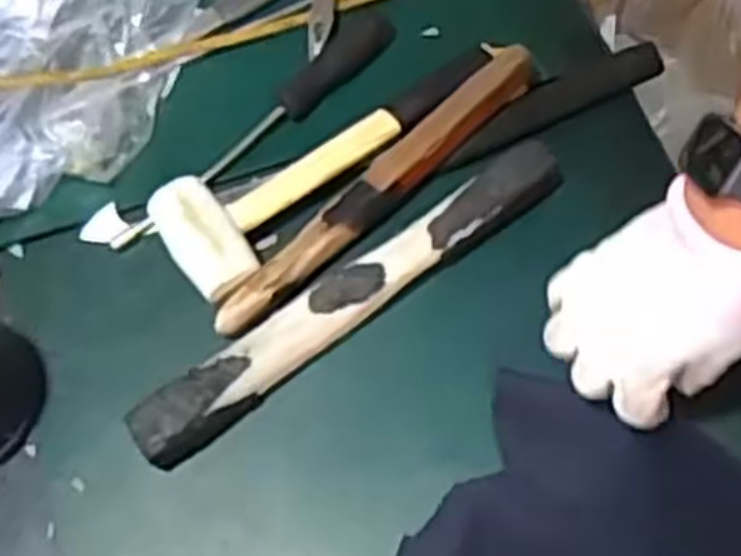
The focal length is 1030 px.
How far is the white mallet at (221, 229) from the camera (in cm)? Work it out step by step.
Edge pixels: (184, 276), (385, 110)
Actual span ≈ 17.4 cm
Apparent span = √((385 − 184)² + (276 − 110)²) = 261 px
Distance from the camera = focal length × actual span / apparent span = 1030 × 17.4 / 261 = 68.7 cm
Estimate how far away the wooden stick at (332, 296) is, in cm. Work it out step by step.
Edge pixels: (137, 446), (556, 159)
Actual span ≈ 32.9 cm
Apparent span = √((556 − 137)² + (446 − 159)²) = 508 px
Distance from the camera = focal length × actual span / apparent span = 1030 × 32.9 / 508 = 66.7 cm
